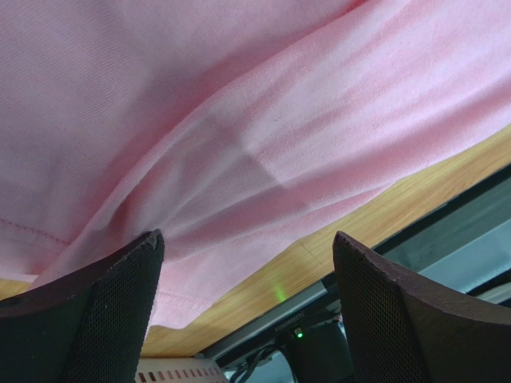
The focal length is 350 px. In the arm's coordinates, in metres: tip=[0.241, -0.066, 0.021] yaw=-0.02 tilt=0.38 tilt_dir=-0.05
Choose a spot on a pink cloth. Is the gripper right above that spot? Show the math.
Pink cloth: at (211, 120)
Where the gripper would land: (239, 223)
Error right in the image ~ -0.007 m
Error up in the image ~ 0.058 m
Image right, in the arm's axes = (cos(yaw), sin(yaw)) = (cos(-0.02), sin(-0.02)) = (1.000, -0.020)
Image up, in the arm's axes = (-sin(yaw), cos(yaw)) = (0.020, 1.000)
Move = error right * image right + error up * image up = -0.007 * (1.000, -0.020) + 0.058 * (0.020, 1.000) = (-0.006, 0.058) m
Goal = tip + move = (0.241, -0.066) + (-0.006, 0.058) = (0.235, -0.008) m
Distance to move = sqrt((-0.006)**2 + 0.058**2) = 0.058 m
Lined up (within 0.02 m)? 0.058 >= 0.02, so no
